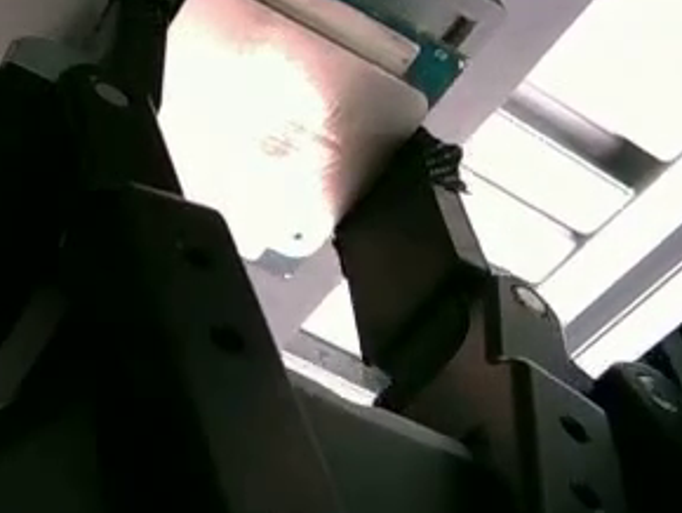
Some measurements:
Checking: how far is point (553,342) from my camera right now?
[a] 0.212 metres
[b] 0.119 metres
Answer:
[b] 0.119 metres
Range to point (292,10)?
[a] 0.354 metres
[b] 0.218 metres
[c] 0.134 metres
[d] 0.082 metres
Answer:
[c] 0.134 metres
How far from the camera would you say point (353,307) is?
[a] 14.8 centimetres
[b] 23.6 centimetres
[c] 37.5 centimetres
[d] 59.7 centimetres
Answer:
[a] 14.8 centimetres
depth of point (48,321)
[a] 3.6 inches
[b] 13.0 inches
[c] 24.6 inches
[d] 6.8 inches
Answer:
[a] 3.6 inches
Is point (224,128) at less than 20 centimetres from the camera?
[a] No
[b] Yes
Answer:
[b] Yes
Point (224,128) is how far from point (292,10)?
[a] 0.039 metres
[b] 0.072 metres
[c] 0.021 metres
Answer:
[c] 0.021 metres
